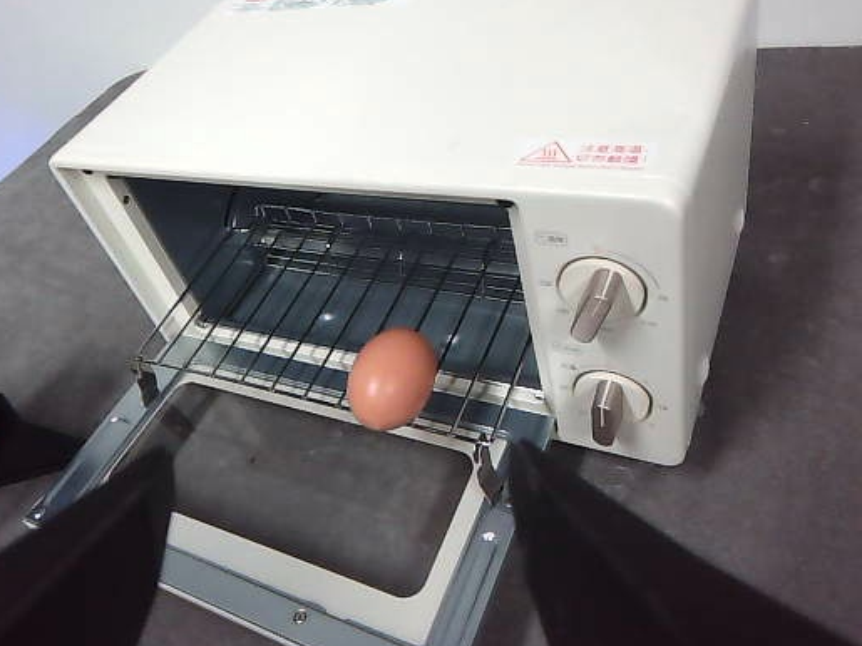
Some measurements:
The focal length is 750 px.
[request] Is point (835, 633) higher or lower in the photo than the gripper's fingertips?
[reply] lower
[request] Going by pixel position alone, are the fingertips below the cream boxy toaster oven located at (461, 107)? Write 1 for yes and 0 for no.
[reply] 1
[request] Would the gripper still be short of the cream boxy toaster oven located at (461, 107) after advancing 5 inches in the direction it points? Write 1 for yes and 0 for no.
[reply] 1
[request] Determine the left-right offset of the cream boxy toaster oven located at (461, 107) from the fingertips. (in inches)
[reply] right: 2.3 inches
